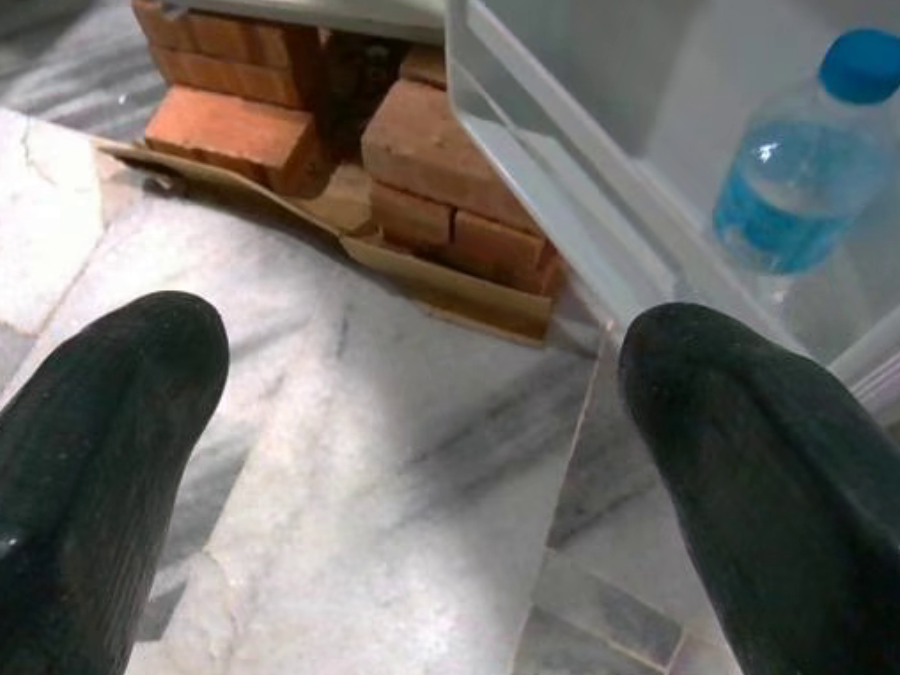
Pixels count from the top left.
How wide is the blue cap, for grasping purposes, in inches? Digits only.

1.2

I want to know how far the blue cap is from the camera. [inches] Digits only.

11.4

